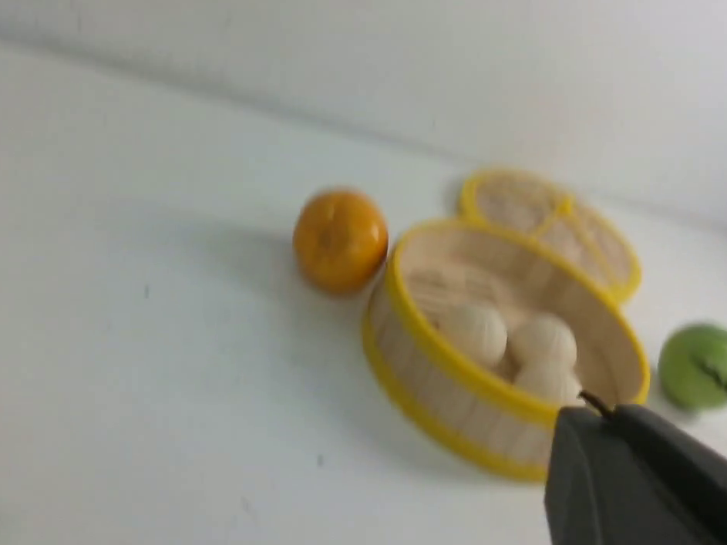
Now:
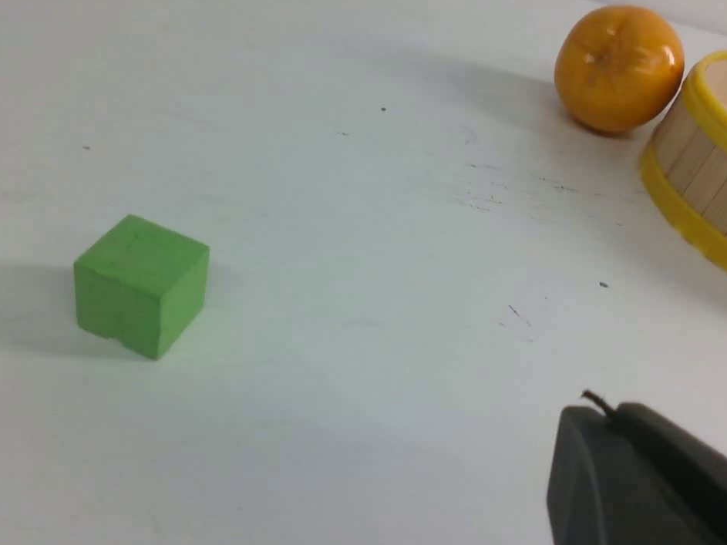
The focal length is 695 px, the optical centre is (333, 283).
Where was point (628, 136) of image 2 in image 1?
[354, 297]
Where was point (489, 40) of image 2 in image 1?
[245, 197]
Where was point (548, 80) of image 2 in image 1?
[287, 240]
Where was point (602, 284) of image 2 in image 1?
[319, 457]
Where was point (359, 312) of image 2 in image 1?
[109, 527]
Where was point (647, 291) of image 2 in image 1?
[354, 454]
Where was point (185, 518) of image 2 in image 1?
out of view
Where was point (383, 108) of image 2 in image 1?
[142, 291]
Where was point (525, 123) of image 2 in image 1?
[269, 290]
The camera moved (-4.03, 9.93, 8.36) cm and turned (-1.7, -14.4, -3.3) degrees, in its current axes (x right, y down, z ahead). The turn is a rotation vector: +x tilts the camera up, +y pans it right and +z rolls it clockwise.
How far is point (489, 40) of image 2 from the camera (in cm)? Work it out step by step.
In image 1: (245, 197)
Lens distortion: small
With the camera's turn undone = (245, 197) rotated by (1.7, 14.4, 3.3) degrees = (426, 176)
Shift in y = 176 - 40 = 136 px
Pixels from centre = 176 - 283 = -107 px
Depth = (focal length · move down - pixels from centre · move ahead) / shift = (695 · 9.93 - (-107) · 8.36) / 136 = (6901.35 - (-894.52)) / 136 = 7795.87 / 136 = 57.3 cm
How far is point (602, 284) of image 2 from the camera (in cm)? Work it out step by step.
In image 1: (319, 457)
Lens distortion: small
With the camera's turn undone = (319, 457) rotated by (1.7, 14.4, 3.3) degrees = (486, 443)
Shift in y = 443 - 284 = 159 px
Pixels from centre = 443 - 283 = 160 px
Depth = (focal length · move down - pixels from centre · move ahead) / shift = (695 · 9.93 - 160 · 8.36) / 159 = (6901.35 - 1337.6) / 159 = 5563.75 / 159 = 35.0 cm
